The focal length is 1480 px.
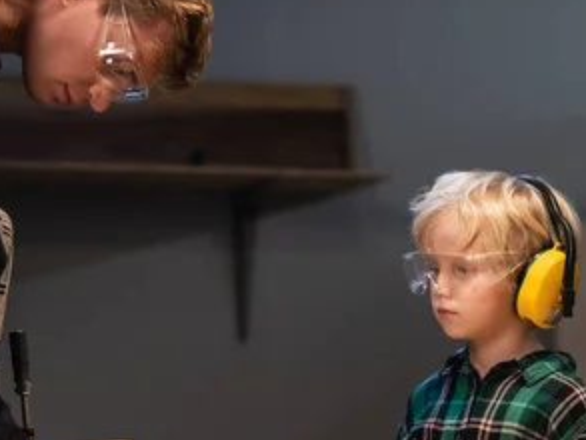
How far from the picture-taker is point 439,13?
156 inches

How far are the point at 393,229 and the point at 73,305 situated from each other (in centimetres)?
85

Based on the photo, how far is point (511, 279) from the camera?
7.76ft

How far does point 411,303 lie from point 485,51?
2.31 feet

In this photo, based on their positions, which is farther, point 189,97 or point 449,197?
point 189,97

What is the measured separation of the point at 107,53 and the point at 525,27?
7.60ft

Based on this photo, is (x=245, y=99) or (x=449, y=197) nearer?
(x=449, y=197)

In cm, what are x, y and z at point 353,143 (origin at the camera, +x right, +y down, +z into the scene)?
(15, -19, 375)

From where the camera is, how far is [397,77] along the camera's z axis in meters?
3.91

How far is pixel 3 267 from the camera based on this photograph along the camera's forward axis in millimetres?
1709

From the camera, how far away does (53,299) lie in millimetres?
3623

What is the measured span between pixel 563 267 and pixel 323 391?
155 centimetres

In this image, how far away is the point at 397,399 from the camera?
12.5 ft

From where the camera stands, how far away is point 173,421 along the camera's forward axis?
12.1ft

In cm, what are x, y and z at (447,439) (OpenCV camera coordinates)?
(24, 34, 234)

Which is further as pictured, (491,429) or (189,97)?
(189,97)

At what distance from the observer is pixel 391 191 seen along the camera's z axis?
3.85m

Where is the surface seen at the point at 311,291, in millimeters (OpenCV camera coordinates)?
(45, 181, 3788)

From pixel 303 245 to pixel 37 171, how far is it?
2.50ft

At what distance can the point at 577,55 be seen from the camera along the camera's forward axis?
404 cm

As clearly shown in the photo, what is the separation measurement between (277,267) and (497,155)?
67cm
